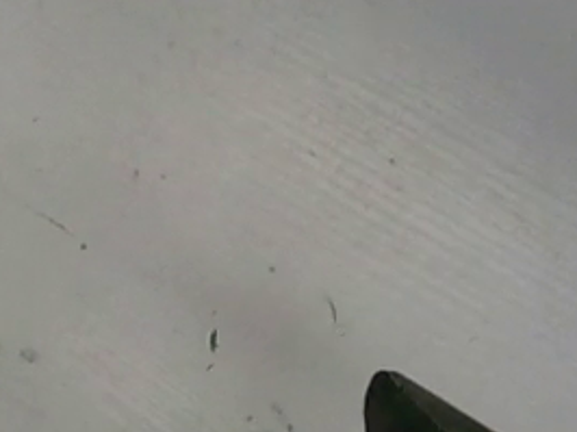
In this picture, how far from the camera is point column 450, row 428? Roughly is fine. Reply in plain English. The range from the camera to point column 450, row 428 is 12 cm.
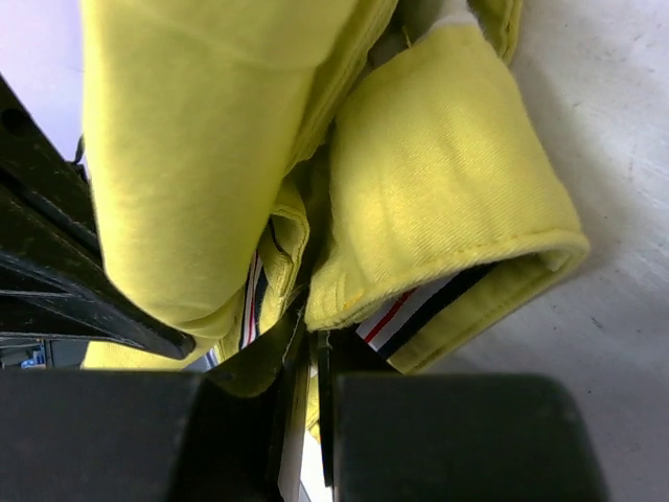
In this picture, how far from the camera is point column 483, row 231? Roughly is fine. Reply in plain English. The range from the camera to point column 483, row 231 is 7 cm.
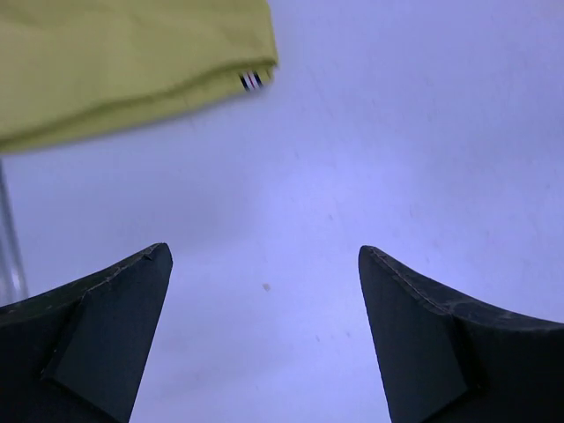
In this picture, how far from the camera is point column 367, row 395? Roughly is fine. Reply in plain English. The range from the camera to point column 367, row 395 is 38 cm.
